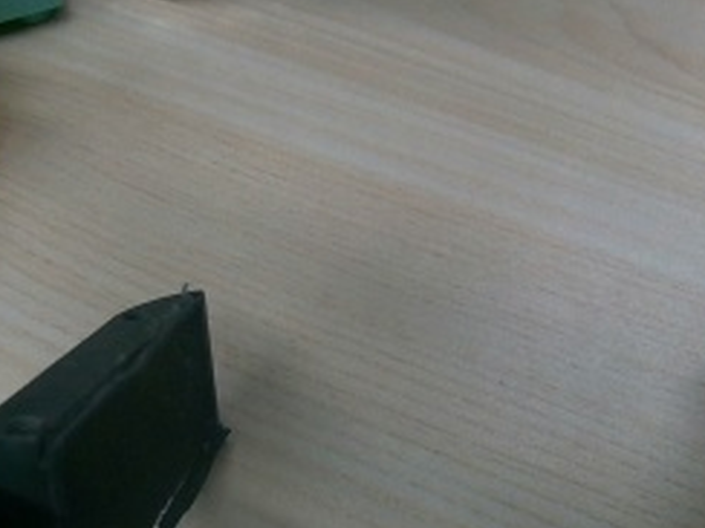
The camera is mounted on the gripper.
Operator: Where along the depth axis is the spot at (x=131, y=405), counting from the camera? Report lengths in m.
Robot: approximately 0.06 meters
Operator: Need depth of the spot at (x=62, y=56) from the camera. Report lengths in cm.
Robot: approximately 15 centimeters
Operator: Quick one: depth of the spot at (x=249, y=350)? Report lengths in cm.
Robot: approximately 11 centimeters
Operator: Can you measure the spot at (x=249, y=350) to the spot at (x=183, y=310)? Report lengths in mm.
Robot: approximately 31 millimeters
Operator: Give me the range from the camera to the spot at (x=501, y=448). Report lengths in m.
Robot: approximately 0.09 meters
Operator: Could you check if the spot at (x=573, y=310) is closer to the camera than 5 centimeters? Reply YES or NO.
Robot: NO
